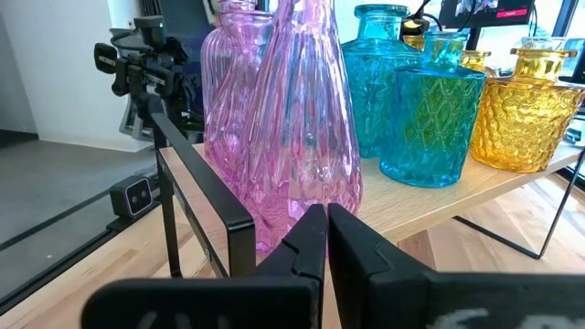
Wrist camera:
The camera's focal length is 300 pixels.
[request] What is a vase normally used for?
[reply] Holding flowers
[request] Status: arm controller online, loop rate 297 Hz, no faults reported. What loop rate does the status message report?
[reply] 297 Hz
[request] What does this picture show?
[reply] A black gripper is in front of a wooden surface holding a group of colourful glass vases.
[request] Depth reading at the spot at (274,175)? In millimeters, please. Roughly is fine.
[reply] 127
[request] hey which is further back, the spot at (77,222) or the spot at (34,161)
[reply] spot at (34,161)
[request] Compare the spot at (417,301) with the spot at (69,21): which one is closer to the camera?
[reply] spot at (417,301)
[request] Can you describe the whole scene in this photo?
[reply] Several textured, translucent glass vases in pink, blue and yellow stand on a light wooden surface with a black metal frame. A black gripper reaches in from the bottom edge, and dark robotic-looking equipment stands in the background at the left. The floor is partly pale wood and partly grey, with a white wall behind.
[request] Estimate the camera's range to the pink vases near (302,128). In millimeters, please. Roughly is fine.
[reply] 124
